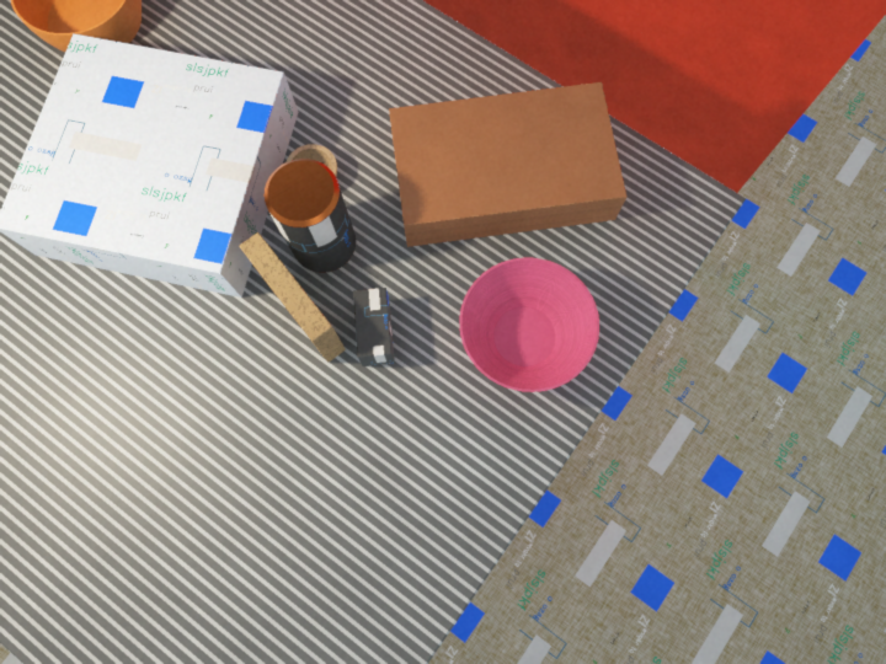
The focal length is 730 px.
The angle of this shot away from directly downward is 16°.
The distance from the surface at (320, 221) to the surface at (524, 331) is 22.6 centimetres.
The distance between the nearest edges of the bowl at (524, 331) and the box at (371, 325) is 6.7 centimetres.
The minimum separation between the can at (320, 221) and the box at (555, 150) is 5.1 centimetres.
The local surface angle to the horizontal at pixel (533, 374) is 53°.
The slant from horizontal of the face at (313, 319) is 0°.
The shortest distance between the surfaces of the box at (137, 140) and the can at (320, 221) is 3.4 centimetres.
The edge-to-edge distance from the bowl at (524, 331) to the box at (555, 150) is 4.8 centimetres.
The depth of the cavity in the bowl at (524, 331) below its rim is 4.7 centimetres.
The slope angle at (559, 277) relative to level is 60°.
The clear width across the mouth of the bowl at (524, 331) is 12.4 centimetres.
